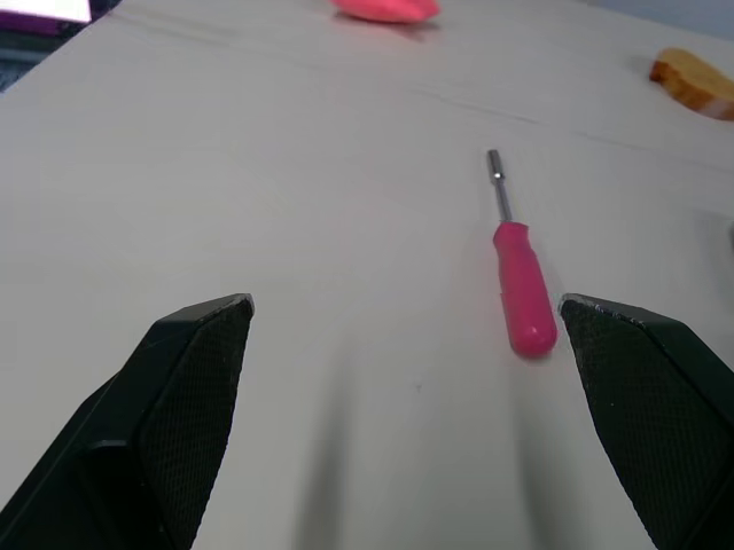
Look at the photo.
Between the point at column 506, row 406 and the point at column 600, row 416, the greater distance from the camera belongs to the point at column 506, row 406.
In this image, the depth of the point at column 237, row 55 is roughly 0.366 meters.
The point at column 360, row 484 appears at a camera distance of 0.167 meters.
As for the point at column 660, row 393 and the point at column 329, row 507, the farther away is the point at column 329, row 507.
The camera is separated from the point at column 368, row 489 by 0.167 meters.
